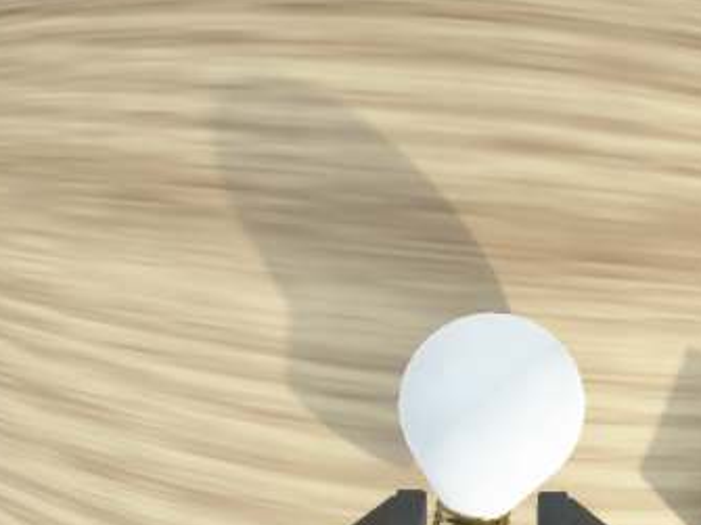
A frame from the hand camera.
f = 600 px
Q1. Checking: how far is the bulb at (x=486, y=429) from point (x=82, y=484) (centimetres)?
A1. I get 20.5 cm.

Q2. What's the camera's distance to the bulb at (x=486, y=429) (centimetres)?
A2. It's roughly 15.3 cm from the lens.

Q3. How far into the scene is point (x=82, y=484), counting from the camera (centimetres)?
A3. About 25.6 cm.

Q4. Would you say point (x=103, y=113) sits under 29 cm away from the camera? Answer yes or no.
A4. yes

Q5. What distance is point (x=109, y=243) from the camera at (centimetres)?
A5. Close to 23.6 cm.

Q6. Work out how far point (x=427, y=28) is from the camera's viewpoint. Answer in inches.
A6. Roughly 7.9 in from the viewpoint.

